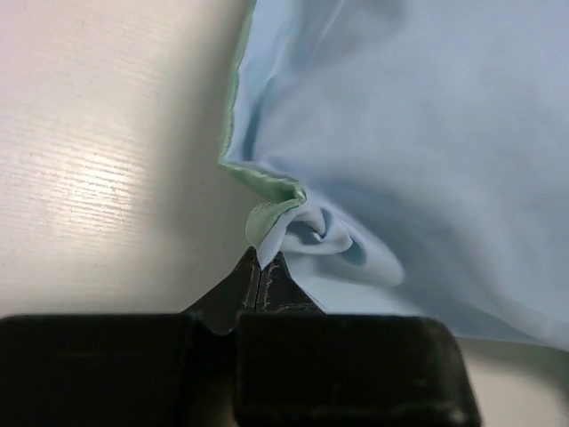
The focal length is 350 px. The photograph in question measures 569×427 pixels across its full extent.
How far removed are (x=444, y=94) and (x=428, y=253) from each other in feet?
0.341

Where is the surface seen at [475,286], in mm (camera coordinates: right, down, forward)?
(141, 50, 247)

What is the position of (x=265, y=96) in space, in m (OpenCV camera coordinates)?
(-0.008, -0.075, 0.217)

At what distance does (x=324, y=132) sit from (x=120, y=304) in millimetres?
160

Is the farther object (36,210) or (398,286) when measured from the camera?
(398,286)

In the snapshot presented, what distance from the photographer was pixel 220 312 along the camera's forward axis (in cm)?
8.0

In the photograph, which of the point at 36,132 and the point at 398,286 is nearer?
the point at 36,132

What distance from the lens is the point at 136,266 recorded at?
0.213 meters

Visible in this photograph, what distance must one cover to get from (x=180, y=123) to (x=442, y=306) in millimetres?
231

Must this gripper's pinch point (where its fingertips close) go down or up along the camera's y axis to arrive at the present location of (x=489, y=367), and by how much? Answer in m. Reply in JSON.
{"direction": "down", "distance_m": 0.149}

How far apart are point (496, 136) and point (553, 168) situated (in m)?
0.045

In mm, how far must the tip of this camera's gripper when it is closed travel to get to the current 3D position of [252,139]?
90

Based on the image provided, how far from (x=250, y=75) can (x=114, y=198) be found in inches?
4.36

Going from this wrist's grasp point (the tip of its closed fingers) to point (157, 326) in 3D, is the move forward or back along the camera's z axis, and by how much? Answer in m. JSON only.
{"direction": "back", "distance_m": 0.116}

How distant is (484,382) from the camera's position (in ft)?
1.223

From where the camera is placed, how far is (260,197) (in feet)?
0.846

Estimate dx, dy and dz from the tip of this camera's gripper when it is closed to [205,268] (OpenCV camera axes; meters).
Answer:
(-0.043, 0.018, 0.085)

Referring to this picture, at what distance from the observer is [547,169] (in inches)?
8.96

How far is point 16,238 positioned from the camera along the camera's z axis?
184 mm

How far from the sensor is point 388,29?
0.218 meters

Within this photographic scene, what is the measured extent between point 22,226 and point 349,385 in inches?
8.36

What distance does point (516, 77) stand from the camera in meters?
0.224

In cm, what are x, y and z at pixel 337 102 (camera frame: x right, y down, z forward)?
(3.7, -7.0, 21.5)

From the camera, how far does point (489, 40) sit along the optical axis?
22.4 cm
